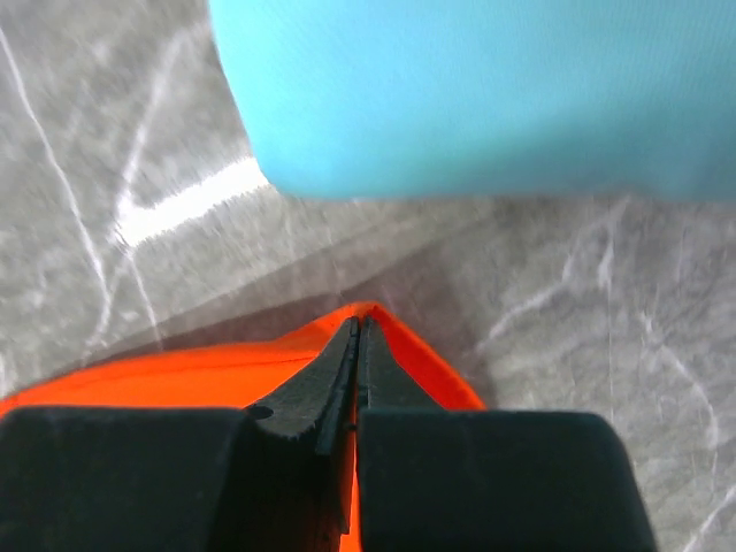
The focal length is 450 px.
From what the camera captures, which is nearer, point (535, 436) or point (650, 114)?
point (535, 436)

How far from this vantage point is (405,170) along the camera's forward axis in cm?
11.5

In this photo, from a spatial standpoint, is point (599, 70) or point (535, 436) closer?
point (535, 436)

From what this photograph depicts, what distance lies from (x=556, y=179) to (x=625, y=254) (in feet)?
0.337

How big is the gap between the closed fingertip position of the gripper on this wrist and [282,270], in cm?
7.6

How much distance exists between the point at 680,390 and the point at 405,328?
0.133 m

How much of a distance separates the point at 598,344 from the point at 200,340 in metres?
0.193

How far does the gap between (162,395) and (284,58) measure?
0.625ft

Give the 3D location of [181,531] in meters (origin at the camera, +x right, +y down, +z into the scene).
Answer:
(-0.013, 0.017, 0.029)

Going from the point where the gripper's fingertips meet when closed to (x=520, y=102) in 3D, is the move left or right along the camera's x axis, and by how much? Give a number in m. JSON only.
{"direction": "right", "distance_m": 0.037}

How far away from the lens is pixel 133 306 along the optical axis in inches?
8.92

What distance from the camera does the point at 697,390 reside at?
0.689 ft

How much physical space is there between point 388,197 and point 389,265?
0.080 m

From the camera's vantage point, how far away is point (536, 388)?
8.60 inches

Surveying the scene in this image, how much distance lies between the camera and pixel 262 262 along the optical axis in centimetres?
21.1

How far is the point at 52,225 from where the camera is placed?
0.216 m

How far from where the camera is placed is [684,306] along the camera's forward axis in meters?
0.197

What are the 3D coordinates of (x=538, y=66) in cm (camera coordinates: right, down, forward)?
(3.4, -4.4, 9.6)

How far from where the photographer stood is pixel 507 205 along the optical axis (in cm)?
19.1

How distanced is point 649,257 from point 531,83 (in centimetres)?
13.0

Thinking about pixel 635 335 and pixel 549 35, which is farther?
pixel 635 335

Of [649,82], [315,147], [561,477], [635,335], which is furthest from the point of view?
[635,335]

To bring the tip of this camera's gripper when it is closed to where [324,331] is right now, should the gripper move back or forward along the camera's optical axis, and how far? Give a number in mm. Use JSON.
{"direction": "forward", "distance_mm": 62}

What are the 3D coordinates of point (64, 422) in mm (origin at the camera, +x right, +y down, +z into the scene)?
(-23, 11, 34)

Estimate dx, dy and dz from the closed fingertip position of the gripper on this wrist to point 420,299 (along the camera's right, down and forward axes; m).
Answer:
(0.025, -0.007, 0.060)

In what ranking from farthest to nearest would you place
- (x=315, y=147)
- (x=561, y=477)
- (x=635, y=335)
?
(x=635, y=335) > (x=315, y=147) > (x=561, y=477)

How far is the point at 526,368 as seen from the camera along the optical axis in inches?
8.48
